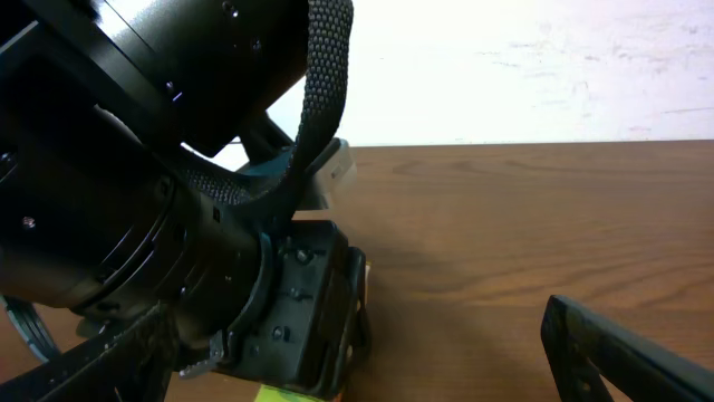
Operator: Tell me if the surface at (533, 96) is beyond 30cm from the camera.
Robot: Yes
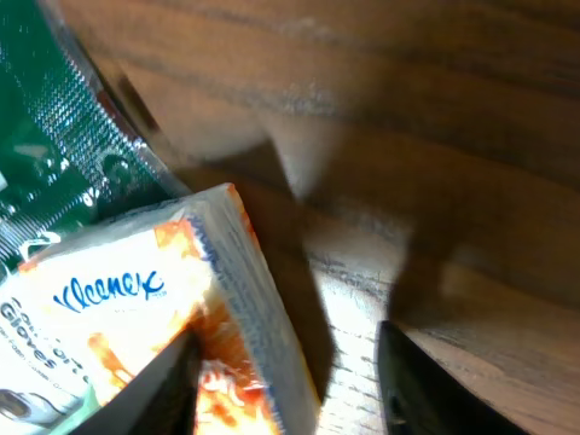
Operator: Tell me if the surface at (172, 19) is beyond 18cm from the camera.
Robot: No
